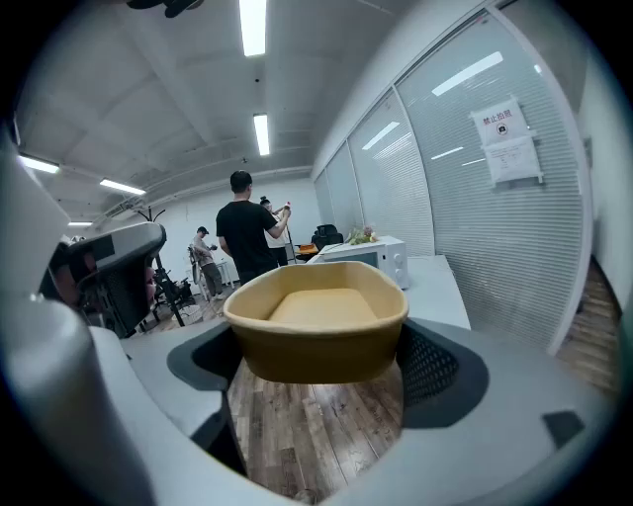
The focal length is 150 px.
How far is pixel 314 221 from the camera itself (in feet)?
11.759

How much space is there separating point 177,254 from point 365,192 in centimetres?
434.0

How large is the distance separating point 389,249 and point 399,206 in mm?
814

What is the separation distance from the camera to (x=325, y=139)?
2086 millimetres

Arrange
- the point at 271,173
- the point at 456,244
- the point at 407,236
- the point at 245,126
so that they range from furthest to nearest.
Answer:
the point at 271,173 > the point at 245,126 > the point at 407,236 > the point at 456,244

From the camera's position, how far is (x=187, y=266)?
119.23 inches

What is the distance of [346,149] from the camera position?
5.443 ft

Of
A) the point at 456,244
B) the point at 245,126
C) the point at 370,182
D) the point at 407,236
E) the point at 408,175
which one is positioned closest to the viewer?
the point at 456,244

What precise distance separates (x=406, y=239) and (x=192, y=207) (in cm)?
434.5

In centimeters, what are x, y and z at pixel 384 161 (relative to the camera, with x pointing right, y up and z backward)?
(59.4, 78.9, -114.7)

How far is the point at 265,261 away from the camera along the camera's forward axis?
45.44 inches

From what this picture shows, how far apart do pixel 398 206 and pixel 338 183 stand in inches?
49.11

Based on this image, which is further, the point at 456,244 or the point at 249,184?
the point at 249,184

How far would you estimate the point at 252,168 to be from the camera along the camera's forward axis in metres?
2.963

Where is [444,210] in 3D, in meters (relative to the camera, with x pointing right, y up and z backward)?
(0.792, 0.252, -0.749)

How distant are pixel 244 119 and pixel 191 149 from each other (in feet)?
4.525

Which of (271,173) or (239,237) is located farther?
(271,173)

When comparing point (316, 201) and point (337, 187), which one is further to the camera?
point (316, 201)

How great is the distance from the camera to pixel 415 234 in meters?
1.061

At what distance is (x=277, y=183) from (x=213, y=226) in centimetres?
186.7

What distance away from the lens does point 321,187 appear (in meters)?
2.947

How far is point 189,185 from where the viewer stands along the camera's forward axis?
2676 mm

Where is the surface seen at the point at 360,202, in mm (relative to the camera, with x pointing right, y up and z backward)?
(530, 593, -1746)
